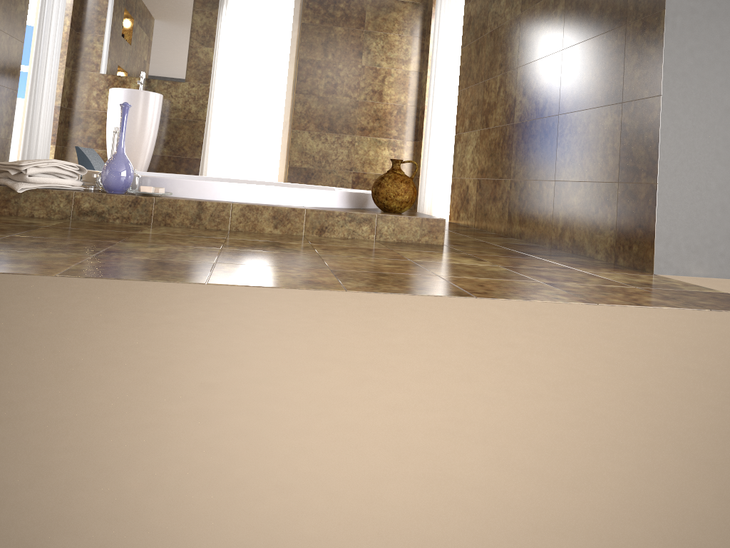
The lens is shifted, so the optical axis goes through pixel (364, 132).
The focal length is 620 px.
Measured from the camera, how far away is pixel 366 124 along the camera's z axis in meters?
6.16

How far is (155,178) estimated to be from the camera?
2.92 metres

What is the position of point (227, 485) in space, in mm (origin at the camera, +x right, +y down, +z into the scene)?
(-118, 304, 530)

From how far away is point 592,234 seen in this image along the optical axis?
2.89 metres

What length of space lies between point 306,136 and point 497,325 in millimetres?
4874

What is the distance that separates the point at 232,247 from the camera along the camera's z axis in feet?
7.04

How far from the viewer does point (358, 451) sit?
62cm

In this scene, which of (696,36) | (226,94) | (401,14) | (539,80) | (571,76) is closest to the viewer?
(696,36)

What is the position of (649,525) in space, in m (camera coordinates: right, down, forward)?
(0.24, 0.33, 0.52)

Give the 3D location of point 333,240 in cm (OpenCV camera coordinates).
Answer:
(-14, 48, 272)

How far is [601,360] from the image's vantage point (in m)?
1.05

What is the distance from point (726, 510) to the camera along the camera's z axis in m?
0.56

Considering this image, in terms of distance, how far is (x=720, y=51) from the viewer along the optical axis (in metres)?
2.55

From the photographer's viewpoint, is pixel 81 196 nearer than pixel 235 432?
No

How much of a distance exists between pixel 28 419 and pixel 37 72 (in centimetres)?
466

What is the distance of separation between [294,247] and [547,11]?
2160 mm

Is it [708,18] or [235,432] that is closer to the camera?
[235,432]

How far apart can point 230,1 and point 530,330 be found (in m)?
5.28

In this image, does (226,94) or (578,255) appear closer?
(578,255)

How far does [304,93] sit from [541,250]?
3.47 m

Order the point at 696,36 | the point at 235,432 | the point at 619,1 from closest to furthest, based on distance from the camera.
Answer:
1. the point at 235,432
2. the point at 696,36
3. the point at 619,1

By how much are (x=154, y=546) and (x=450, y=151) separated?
5648 millimetres

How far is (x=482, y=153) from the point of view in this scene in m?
4.39
